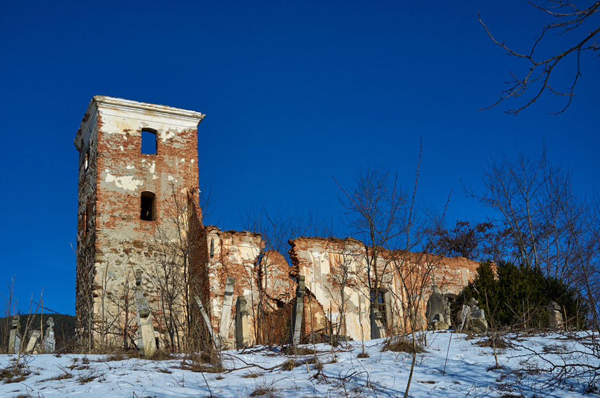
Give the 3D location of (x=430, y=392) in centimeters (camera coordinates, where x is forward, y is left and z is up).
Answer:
(691, -158, -235)

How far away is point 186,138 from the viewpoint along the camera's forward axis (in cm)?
2214

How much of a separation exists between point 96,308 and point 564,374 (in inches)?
605

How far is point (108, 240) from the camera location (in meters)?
19.6

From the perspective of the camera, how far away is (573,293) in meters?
17.3

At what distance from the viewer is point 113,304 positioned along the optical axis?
61.7ft

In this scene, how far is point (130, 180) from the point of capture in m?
20.6

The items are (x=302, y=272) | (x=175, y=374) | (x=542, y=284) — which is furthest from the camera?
(x=302, y=272)

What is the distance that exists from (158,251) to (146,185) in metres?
2.49

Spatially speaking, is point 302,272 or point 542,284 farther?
point 302,272

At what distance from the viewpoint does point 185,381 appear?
25.0 feet

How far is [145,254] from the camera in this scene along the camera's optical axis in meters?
19.9

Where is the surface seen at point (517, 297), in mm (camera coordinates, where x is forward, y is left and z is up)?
(16750, -6402, -2905)

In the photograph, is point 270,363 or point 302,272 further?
point 302,272

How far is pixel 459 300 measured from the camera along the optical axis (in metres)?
19.9

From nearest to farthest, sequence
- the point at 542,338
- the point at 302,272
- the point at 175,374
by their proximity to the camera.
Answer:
the point at 175,374 → the point at 542,338 → the point at 302,272

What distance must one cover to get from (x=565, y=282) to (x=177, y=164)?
15.6 m

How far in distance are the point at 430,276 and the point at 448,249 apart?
9.47 meters

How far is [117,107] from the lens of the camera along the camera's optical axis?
2125 centimetres

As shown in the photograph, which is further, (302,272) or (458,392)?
(302,272)

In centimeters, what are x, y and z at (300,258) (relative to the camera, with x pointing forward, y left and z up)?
(2106, -1, -221)

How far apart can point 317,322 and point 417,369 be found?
1226 centimetres

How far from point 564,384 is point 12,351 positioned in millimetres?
10598
